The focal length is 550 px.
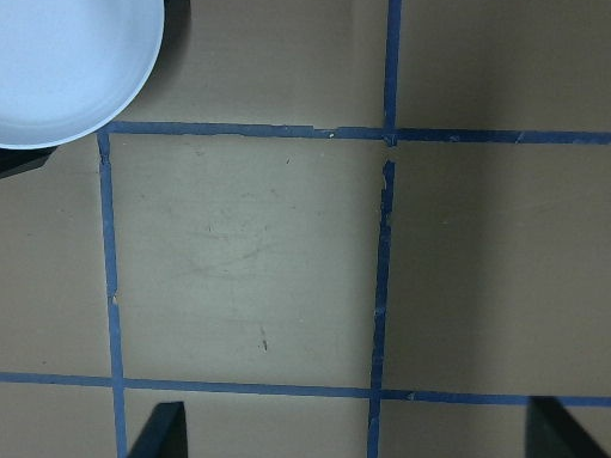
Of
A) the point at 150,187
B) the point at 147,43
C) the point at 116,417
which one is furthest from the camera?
the point at 116,417

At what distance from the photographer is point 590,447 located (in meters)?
0.12

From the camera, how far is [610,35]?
16.73 inches

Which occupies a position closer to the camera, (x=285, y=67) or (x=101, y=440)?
(x=285, y=67)

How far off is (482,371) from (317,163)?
0.24 metres

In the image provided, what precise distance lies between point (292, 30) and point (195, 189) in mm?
154

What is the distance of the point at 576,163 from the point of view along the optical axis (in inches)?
17.81

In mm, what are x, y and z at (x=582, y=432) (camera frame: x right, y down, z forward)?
(63, 46, 126)

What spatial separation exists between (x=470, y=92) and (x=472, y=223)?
109 mm

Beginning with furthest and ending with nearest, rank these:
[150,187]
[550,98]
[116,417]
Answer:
1. [116,417]
2. [150,187]
3. [550,98]

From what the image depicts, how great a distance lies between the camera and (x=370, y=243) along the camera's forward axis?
48.0 cm

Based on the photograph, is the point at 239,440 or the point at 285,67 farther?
the point at 239,440

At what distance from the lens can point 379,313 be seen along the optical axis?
0.50 metres

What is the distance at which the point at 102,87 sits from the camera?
427mm

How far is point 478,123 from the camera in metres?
0.45

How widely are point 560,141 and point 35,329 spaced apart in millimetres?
490

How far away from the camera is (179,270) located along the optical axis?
495 mm

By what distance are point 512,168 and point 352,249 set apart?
0.490 ft

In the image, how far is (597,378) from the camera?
19.80 inches

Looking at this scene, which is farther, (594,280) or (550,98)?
(594,280)

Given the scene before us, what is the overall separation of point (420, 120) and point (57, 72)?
0.29m

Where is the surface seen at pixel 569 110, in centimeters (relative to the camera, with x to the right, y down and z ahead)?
(21.2, -9.5, 44.2)

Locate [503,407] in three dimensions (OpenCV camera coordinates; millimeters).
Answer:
(183, 164, 515)
